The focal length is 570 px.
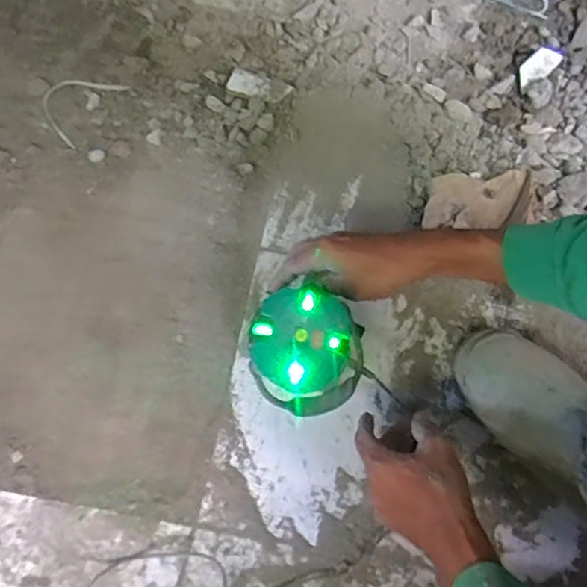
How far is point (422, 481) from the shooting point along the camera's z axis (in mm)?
478

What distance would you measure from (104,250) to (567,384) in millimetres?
541

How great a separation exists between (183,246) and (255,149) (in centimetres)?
14.2

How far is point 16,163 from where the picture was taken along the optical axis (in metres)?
0.699

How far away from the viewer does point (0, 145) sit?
0.704 metres

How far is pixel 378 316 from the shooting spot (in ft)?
2.145

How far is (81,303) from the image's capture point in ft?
2.187

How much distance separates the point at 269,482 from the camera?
25.03 inches

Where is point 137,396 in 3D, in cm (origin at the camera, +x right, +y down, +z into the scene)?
(-16.8, 10.9, 65.1)

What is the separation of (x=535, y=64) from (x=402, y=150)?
21.2 cm

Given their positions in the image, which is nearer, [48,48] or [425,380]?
[425,380]

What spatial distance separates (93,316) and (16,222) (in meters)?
0.149

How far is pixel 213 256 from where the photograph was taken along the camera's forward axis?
2.193 ft

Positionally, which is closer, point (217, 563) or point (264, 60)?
point (217, 563)

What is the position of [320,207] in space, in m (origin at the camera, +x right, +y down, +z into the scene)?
(0.032, -0.104, 0.673)

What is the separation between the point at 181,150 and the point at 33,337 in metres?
0.267

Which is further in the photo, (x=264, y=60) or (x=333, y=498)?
(x=264, y=60)

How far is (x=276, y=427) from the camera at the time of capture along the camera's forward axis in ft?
2.112

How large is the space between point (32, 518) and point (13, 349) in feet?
0.573

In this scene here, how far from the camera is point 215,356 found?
2.157 ft

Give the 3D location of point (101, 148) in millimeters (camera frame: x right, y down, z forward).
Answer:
(-231, -177, 695)
